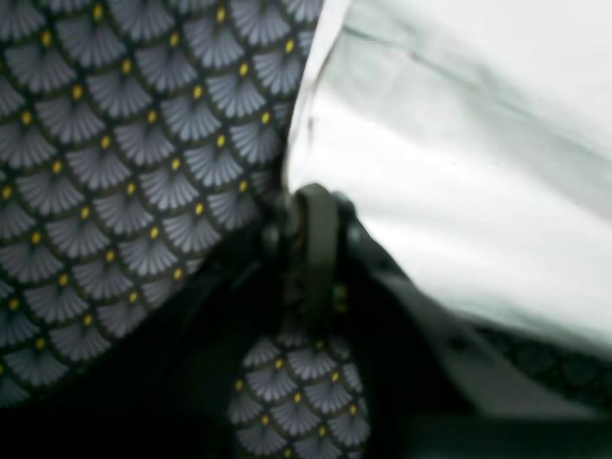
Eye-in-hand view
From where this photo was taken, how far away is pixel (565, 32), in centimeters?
21.0 centimeters.

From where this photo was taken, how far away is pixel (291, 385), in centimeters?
22.1 centimeters.

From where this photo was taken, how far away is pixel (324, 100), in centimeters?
19.7 centimeters.

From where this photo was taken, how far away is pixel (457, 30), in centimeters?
19.7 centimeters.

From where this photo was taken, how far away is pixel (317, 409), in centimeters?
22.7 centimeters.

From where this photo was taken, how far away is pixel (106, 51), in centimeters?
17.8 centimeters.

